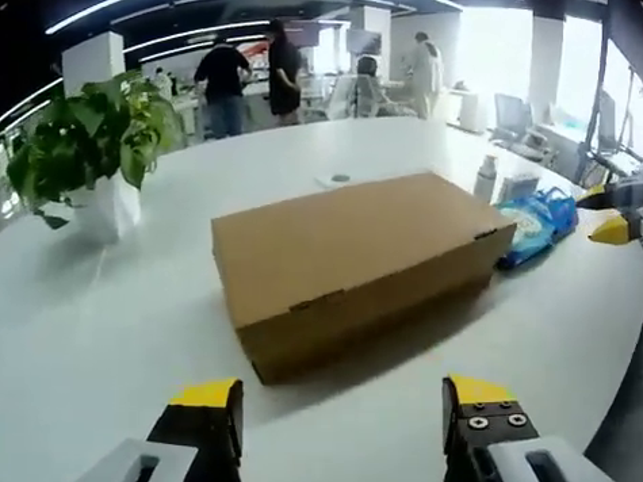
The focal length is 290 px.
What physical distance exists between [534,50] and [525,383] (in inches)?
213.88

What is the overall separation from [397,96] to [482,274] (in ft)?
11.218

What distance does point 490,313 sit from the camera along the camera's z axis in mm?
275

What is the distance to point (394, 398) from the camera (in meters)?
0.209

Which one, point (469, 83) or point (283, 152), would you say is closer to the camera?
point (283, 152)

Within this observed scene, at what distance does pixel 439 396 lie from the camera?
20.6 cm

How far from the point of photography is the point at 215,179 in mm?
634

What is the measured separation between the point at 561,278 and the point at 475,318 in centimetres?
18.7

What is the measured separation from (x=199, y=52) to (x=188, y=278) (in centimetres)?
638.6

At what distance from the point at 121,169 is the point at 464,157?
82.0 cm

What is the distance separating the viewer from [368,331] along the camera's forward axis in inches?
9.73

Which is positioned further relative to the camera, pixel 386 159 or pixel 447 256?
pixel 386 159

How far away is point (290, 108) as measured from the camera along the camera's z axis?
8.440ft

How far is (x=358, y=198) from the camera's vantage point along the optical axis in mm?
311

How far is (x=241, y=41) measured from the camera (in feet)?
15.541

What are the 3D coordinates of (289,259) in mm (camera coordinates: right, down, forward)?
(-26, 15, 231)

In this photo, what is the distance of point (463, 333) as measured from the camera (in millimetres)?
258

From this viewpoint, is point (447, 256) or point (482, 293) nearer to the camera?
point (447, 256)

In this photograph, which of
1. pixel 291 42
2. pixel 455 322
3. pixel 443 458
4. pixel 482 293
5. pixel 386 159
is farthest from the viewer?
pixel 291 42

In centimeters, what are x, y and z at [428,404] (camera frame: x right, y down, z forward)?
(8.9, 13.8, 20.1)

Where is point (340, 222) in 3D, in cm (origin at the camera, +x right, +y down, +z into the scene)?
(1.8, -1.7, 27.1)

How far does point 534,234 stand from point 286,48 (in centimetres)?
270.2

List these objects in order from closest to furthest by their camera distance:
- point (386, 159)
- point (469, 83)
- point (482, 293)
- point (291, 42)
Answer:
point (482, 293)
point (386, 159)
point (291, 42)
point (469, 83)
